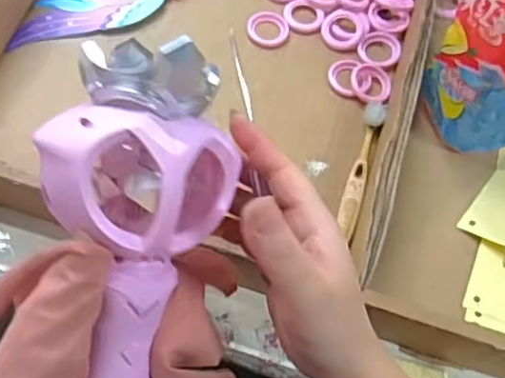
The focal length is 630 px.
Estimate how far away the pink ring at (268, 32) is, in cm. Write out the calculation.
Endpoints: (246, 30), (290, 30)
Real size ~ 4.1 cm
Apparent size = 290 - 246 = 44 px
Distance = focal length * real size / apparent size = 630 * 4.1 / 44 = 58.7 cm
